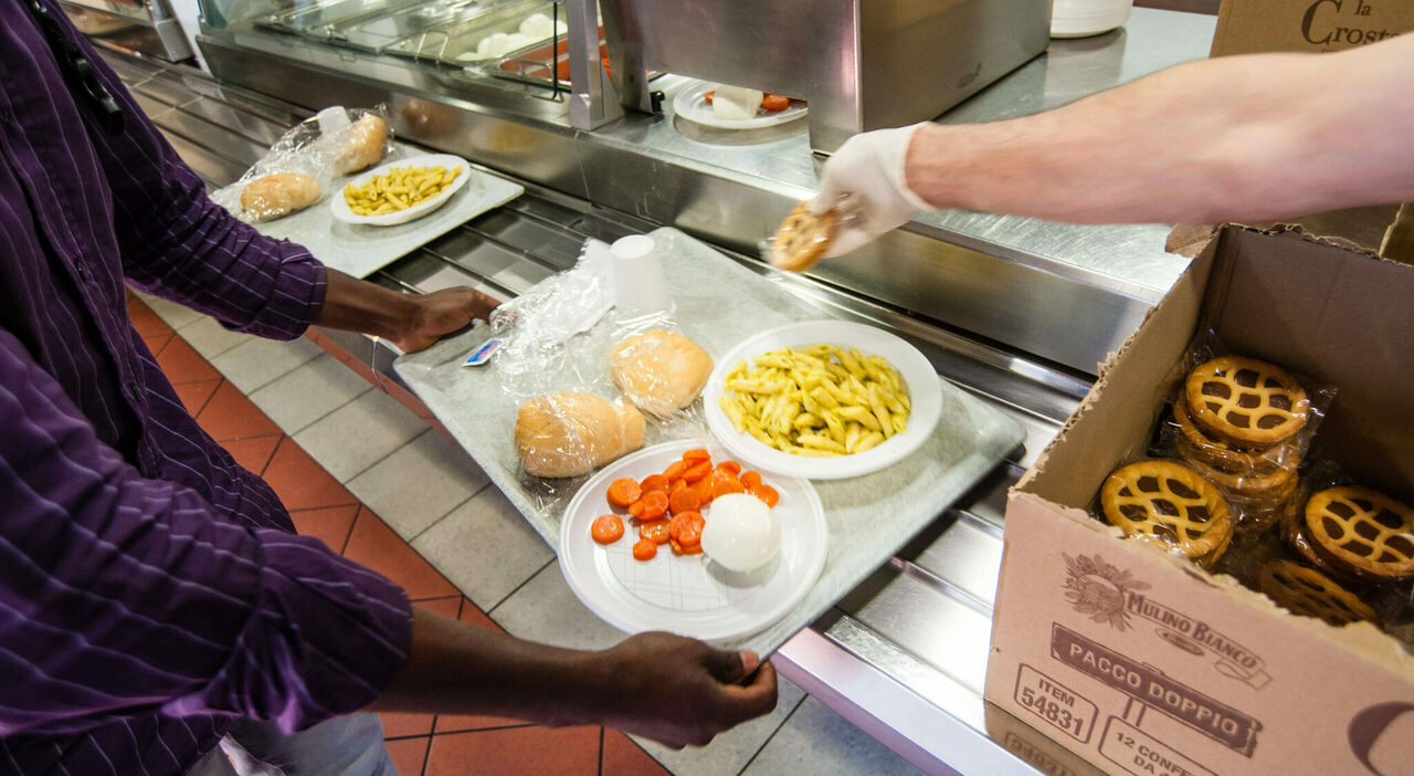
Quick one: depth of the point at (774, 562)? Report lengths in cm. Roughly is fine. roughly 70 cm
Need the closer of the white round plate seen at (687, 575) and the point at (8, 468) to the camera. the point at (8, 468)
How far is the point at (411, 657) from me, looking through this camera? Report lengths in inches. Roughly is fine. roughly 20 in
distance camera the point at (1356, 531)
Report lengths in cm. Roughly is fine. roughly 61 cm
